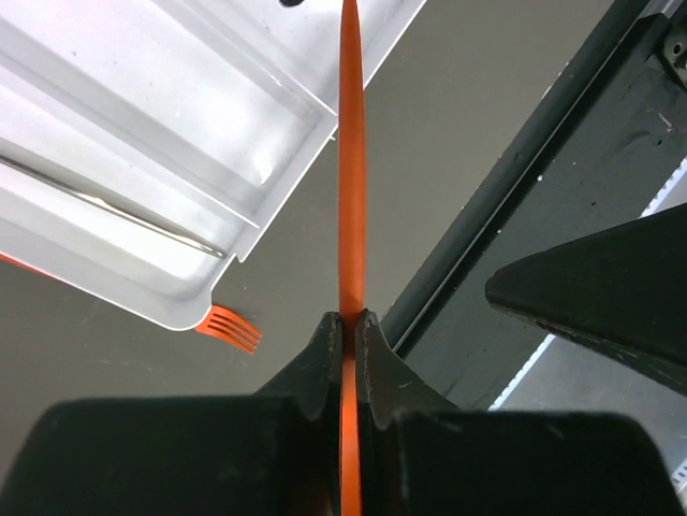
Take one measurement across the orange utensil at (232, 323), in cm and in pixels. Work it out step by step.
Real span ≈ 2.2 cm
Edge pixels: (225, 341), (236, 314)
Apparent span = √((236 − 225)² + (341 − 314)²) = 29 px
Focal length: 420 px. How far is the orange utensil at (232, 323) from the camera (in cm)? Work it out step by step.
Distance = focal length × real span / apparent span = 420 × 2.2 / 29 = 31.9 cm
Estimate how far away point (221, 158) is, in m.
0.260
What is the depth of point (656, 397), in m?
0.477
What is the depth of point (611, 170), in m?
0.352
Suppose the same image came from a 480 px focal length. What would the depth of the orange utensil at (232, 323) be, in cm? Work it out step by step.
Distance = focal length × real span / apparent span = 480 × 2.2 / 29 = 36.4 cm
